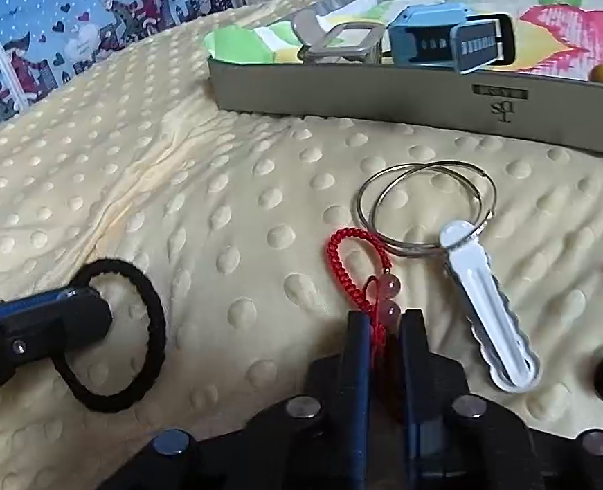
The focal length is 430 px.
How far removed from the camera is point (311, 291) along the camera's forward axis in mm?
135

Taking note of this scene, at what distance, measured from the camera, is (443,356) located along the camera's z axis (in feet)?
0.317

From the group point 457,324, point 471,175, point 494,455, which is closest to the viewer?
point 494,455

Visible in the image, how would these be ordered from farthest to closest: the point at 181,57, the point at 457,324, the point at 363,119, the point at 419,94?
1. the point at 181,57
2. the point at 363,119
3. the point at 419,94
4. the point at 457,324

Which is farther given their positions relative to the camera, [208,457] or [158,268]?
[158,268]

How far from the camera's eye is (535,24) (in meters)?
0.273

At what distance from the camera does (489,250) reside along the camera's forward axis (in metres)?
0.123

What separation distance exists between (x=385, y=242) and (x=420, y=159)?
0.151 feet

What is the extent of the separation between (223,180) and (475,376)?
0.428 ft

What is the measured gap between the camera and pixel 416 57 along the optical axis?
18.8 centimetres

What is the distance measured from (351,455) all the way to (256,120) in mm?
204

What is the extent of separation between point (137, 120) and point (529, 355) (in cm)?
27.2

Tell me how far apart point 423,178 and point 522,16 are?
0.823 ft

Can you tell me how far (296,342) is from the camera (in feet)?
0.413

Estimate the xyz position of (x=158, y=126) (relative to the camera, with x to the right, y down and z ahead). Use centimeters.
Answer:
(-9.3, -7.3, 25.5)

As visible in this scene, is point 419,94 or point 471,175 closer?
point 471,175

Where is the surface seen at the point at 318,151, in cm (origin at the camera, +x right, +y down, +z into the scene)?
(0.7, -4.0, 18.3)

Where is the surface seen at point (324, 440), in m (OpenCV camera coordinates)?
(0.003, 0.037, 0.075)

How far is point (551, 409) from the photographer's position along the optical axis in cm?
8.4

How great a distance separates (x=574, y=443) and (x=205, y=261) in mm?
131

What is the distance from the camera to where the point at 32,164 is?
25.2cm

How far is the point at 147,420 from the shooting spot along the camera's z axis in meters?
0.123

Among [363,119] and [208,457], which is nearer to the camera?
[208,457]
